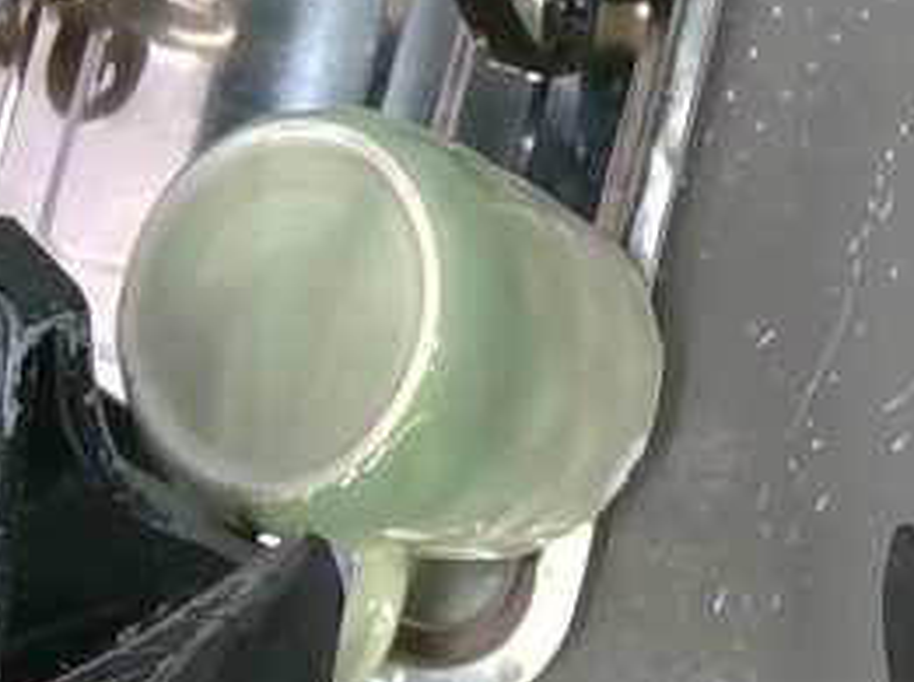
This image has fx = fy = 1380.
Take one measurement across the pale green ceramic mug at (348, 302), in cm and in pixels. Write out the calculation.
Actual span ≈ 10.6 cm
Edges: (225, 140), (535, 547)
Apparent span = √((535 − 225)² + (547 − 140)²) = 512 px
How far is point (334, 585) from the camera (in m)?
0.147
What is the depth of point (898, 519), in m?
0.315
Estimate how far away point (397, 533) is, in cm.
25.7
